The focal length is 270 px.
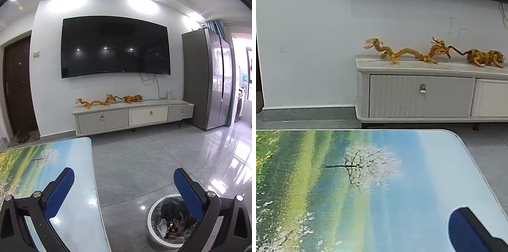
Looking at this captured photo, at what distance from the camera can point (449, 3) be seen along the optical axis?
145.7 centimetres

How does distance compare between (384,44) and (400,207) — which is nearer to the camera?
(400,207)

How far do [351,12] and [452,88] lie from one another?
70.3cm

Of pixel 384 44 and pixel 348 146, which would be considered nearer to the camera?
pixel 348 146

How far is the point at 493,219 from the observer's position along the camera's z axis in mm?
320

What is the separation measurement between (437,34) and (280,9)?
3.104ft

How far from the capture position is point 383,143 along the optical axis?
48.9 centimetres

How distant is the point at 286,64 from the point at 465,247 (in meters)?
1.591

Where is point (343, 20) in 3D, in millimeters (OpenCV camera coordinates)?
(-206, -608, 1433)

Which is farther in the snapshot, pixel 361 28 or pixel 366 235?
pixel 361 28

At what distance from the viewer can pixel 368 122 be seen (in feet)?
4.588

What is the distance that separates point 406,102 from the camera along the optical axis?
1.373m

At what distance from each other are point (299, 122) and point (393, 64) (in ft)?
2.303

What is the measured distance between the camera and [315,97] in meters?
1.616

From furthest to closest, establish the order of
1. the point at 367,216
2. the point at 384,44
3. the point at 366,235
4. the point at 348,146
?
the point at 384,44 → the point at 348,146 → the point at 367,216 → the point at 366,235

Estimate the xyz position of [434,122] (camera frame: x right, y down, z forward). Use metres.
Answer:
(0.292, -0.022, 1.459)

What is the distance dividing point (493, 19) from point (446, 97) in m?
0.677

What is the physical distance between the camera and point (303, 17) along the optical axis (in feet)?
4.589

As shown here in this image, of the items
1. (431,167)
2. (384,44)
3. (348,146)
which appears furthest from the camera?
(384,44)

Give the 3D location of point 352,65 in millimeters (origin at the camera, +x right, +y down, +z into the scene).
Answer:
(-170, -359, 1554)

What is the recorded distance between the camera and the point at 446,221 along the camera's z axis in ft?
1.049

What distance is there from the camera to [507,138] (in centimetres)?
155.4

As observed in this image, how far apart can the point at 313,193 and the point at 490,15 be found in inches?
64.07
